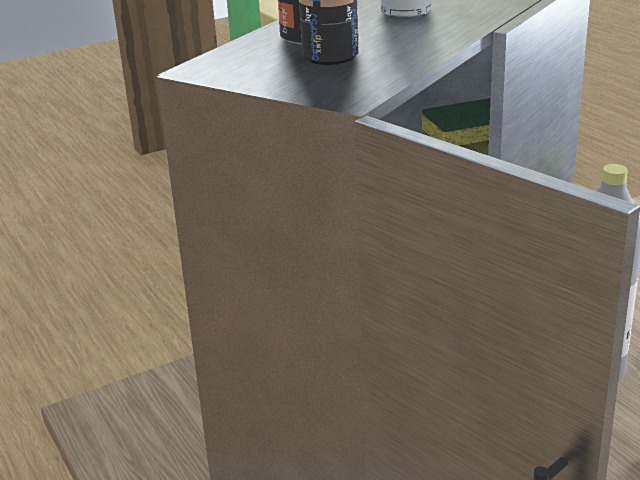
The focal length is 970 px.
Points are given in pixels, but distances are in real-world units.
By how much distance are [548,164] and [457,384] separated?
44.0 centimetres

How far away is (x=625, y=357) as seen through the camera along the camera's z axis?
1.347 m

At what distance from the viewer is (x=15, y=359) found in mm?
2923

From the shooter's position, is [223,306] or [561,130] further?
[561,130]

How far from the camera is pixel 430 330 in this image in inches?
31.54

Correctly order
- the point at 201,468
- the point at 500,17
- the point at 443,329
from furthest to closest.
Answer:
1. the point at 201,468
2. the point at 500,17
3. the point at 443,329

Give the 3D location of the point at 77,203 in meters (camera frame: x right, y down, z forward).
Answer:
(-0.957, -0.144, 3.838)

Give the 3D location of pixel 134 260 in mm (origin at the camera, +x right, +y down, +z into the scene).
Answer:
(-652, 72, 3418)

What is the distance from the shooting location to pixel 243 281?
94.2 centimetres

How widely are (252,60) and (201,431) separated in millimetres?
585

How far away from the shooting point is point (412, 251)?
781 mm

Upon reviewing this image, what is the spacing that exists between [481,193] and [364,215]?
0.133 meters

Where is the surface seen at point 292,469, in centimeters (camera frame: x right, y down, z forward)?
(-2.9, 24.2, 102.7)

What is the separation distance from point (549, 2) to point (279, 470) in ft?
1.896

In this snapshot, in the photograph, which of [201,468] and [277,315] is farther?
[201,468]

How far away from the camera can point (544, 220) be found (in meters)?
0.669

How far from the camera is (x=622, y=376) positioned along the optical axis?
1.361 meters

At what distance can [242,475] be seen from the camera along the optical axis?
42.61 inches

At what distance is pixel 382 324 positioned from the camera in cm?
84.5

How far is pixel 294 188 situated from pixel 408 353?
6.85 inches

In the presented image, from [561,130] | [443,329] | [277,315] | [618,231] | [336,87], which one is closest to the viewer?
[618,231]

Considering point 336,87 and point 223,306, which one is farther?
point 223,306

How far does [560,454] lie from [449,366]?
0.113 meters
